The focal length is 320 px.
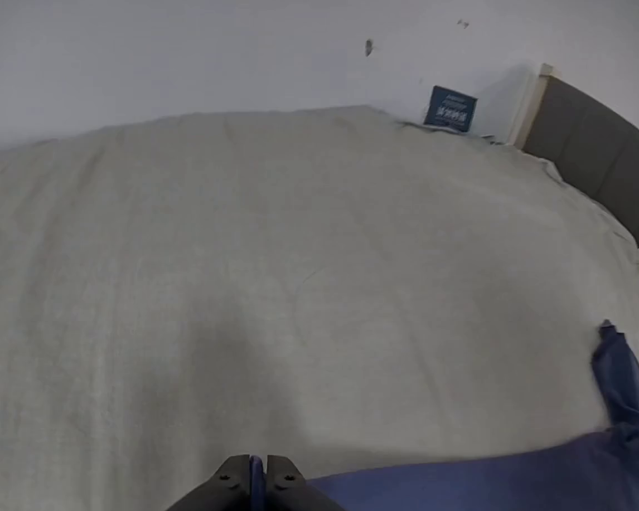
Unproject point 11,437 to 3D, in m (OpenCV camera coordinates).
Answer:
(-0.196, 0.108, 0.109)

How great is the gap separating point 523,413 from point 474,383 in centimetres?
5.6

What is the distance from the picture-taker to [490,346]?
25.2 cm

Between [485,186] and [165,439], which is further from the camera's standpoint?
[485,186]

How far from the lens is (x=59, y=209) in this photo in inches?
11.62

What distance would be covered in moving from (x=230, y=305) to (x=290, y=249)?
8.5 cm

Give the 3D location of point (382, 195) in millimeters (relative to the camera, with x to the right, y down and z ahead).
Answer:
(82, -79, 408)

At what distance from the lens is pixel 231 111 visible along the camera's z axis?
0.708m

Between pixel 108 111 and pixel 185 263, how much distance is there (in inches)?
24.60

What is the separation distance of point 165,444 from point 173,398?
3.1 centimetres

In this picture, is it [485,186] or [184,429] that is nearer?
[184,429]

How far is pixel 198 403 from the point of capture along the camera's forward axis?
0.167 metres

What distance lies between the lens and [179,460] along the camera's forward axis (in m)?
0.138

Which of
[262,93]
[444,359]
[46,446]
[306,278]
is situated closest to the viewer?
[46,446]

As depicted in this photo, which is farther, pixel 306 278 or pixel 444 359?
pixel 306 278

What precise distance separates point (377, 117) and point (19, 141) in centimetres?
90.2

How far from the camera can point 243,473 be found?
0.262 feet

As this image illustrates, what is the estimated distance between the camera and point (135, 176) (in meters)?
0.368

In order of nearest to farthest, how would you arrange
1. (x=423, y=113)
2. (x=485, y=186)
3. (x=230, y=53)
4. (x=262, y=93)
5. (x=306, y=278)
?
1. (x=306, y=278)
2. (x=485, y=186)
3. (x=230, y=53)
4. (x=262, y=93)
5. (x=423, y=113)

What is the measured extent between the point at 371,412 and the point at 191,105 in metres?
0.748

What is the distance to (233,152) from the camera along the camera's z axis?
0.452m

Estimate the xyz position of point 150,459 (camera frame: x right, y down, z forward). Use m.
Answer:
(-0.093, 0.114, 0.133)

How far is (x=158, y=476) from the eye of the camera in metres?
0.127
